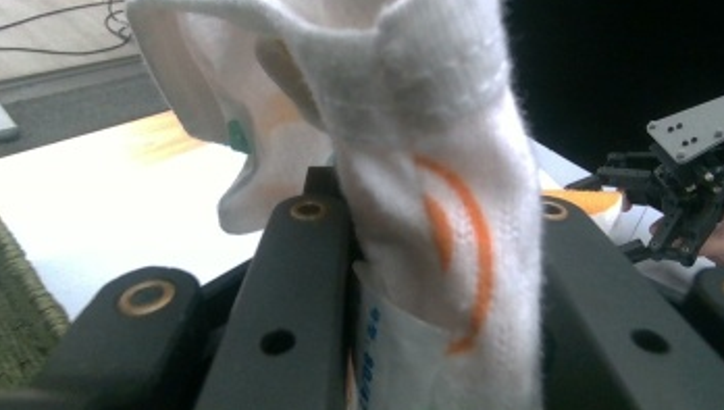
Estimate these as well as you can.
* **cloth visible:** yes
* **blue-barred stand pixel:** not in view
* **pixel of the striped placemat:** no striped placemat visible
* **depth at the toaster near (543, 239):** no toaster visible
